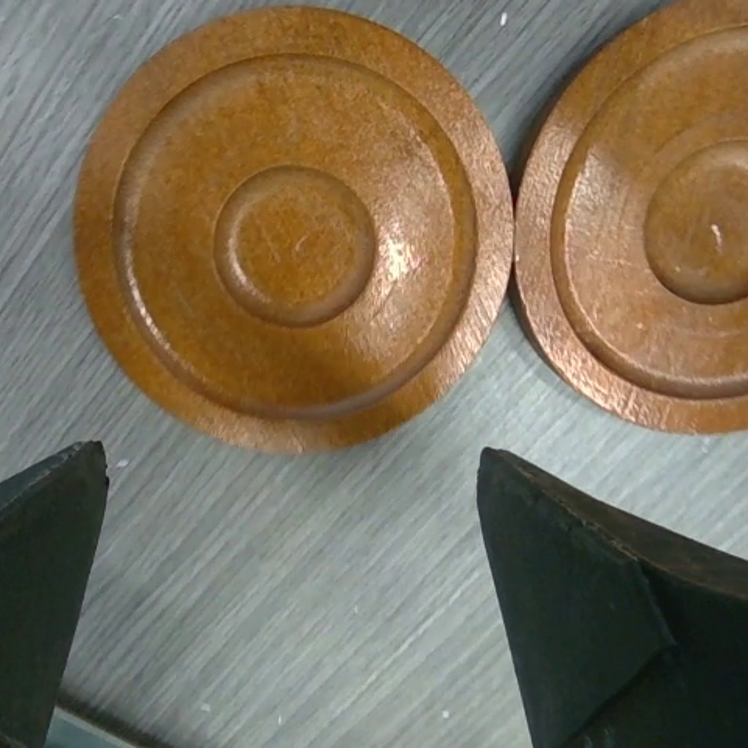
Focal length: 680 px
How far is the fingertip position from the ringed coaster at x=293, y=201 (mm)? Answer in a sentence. The distance from the fingertips to the ringed coaster at x=293, y=201 is 66 mm.
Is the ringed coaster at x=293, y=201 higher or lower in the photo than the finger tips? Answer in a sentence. In the photo, the ringed coaster at x=293, y=201 appears higher than the finger tips.
